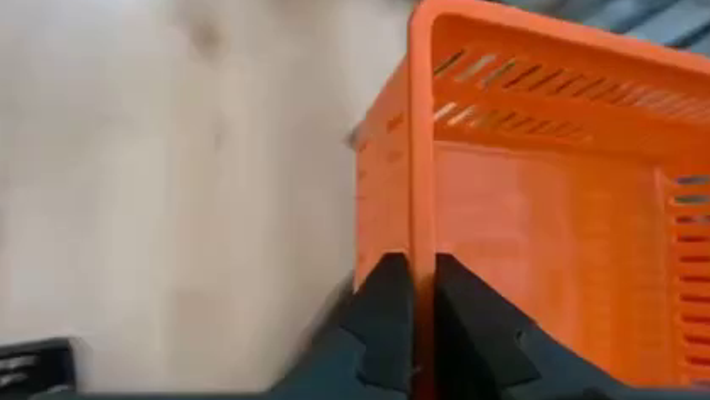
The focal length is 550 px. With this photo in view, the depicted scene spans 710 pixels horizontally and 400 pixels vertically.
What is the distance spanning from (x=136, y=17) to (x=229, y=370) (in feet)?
0.95

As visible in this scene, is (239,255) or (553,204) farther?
(239,255)

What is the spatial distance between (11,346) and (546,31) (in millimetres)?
273

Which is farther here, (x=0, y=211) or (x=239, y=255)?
(x=239, y=255)

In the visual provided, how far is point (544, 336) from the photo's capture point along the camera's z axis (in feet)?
0.24

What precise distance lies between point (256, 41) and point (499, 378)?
0.51 meters

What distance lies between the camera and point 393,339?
73 millimetres

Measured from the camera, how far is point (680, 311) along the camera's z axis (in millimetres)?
200

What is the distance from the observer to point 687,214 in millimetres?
206

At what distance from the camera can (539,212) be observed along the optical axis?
0.19 metres

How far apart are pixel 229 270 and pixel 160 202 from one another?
69mm

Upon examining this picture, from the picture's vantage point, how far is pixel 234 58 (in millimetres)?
498

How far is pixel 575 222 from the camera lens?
0.20m

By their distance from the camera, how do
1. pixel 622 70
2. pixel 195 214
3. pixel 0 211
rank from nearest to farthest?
pixel 622 70
pixel 0 211
pixel 195 214

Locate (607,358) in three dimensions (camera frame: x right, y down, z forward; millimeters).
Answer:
(86, 54, 186)

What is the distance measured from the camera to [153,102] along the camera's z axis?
42.7 centimetres

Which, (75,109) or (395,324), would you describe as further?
(75,109)

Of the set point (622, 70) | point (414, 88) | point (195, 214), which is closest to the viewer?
point (414, 88)

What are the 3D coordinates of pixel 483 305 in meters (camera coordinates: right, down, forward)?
(0.020, 0.016, 0.085)

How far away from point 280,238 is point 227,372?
116 mm

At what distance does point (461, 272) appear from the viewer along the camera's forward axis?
0.329ft

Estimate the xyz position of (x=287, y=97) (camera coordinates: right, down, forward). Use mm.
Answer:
(-64, -96, 520)

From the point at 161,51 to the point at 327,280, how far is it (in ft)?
0.76
